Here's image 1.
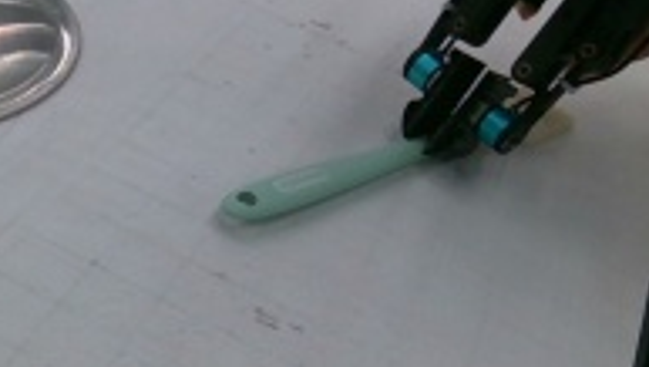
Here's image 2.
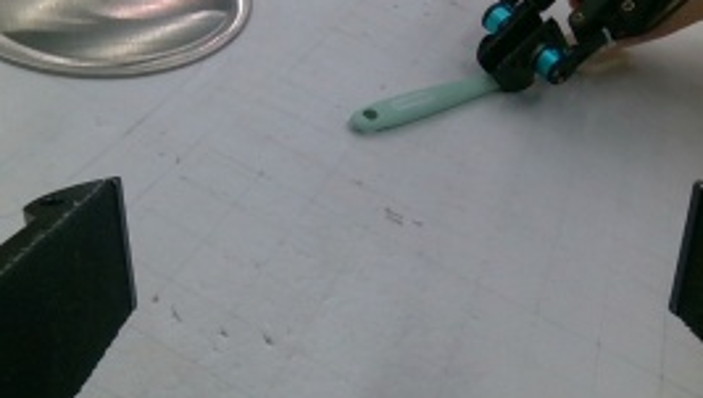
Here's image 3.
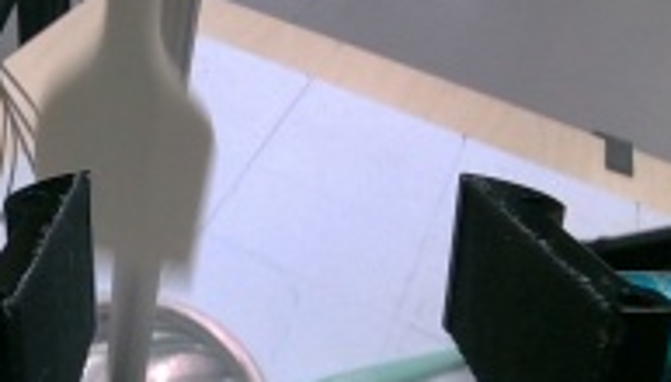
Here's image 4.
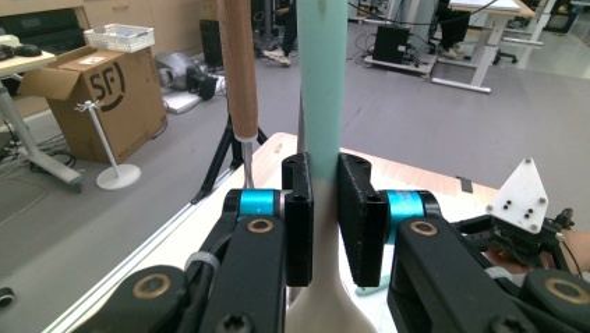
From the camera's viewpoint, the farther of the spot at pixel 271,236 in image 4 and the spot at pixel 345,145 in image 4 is the spot at pixel 345,145 in image 4.
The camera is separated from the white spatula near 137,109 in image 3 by 8.4 inches.
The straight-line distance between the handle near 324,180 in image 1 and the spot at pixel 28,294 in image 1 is 4.7 inches.
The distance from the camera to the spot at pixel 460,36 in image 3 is 79.8 inches.
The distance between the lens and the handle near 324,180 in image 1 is 10.9 inches.
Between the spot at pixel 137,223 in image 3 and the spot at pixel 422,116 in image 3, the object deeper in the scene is the spot at pixel 422,116 in image 3.
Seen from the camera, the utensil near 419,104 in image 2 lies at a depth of 10.9 inches.
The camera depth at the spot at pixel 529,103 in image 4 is 101.5 inches.
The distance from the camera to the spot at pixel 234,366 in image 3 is 15.3 inches.
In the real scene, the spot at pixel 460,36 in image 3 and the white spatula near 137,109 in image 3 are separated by 74.2 inches, point to point.
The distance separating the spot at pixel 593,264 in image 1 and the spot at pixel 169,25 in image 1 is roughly 8.3 inches.
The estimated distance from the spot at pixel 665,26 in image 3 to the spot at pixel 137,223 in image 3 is 92.5 inches.
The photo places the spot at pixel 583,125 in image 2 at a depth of 12.0 inches.
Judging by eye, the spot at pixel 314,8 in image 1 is 15.8 inches from the camera.
